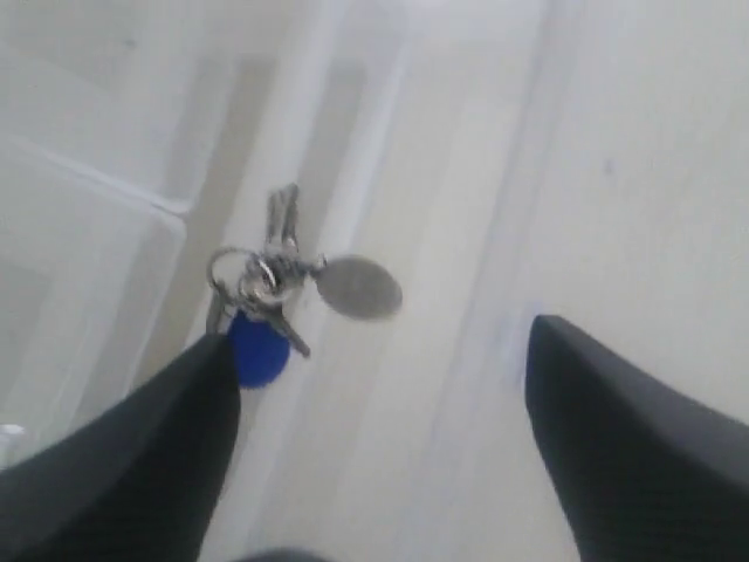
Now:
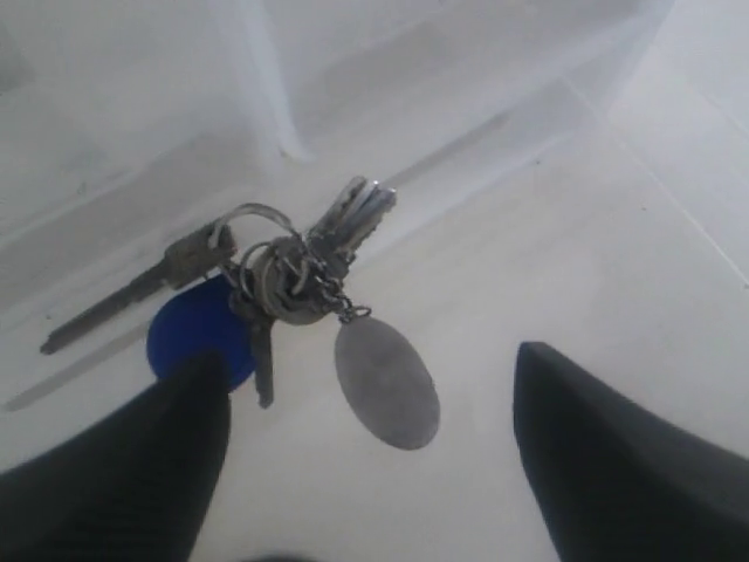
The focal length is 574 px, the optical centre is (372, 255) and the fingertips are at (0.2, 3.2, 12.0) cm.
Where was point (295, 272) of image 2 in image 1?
[268, 270]
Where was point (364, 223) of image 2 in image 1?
[290, 217]
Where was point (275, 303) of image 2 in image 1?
[269, 297]
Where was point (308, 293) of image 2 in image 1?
[283, 276]
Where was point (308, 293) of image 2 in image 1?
[283, 276]
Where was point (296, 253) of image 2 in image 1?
[261, 260]
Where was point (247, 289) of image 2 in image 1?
[252, 304]
